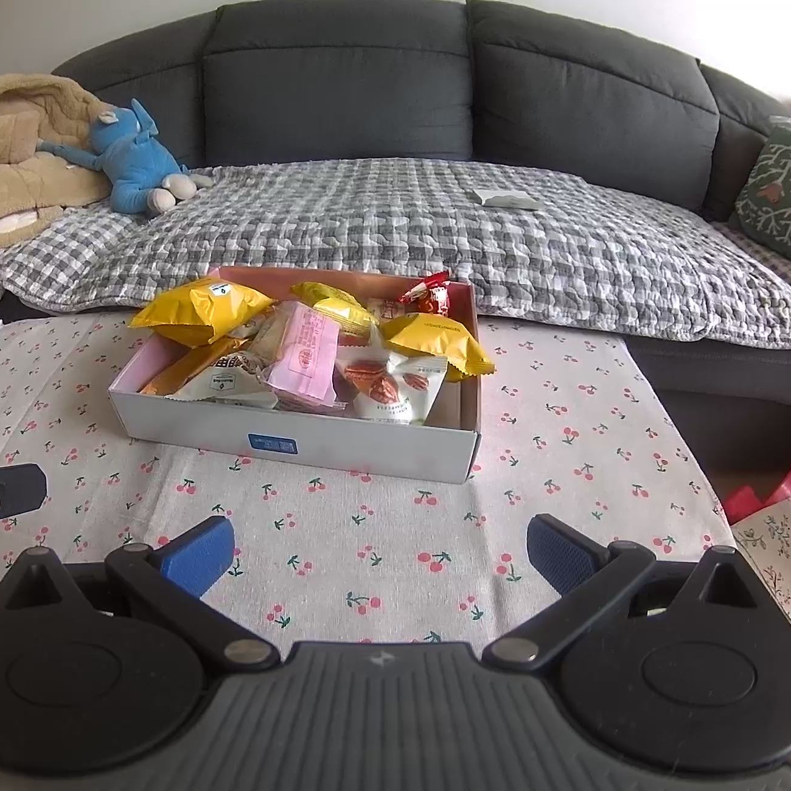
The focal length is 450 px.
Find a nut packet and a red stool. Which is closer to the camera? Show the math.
Nut packet: at (399, 388), depth ≈ 27.4 cm
Red stool: at (743, 501), depth ≈ 32.2 cm
Depths: 27.4 < 32.2
Closer to the camera: nut packet
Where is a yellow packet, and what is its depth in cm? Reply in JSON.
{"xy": [193, 314], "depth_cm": 31.0}
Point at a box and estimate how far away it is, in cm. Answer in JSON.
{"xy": [439, 449], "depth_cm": 26.7}
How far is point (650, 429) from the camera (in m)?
0.32
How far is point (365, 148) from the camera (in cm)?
77.7
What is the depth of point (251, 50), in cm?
70.0
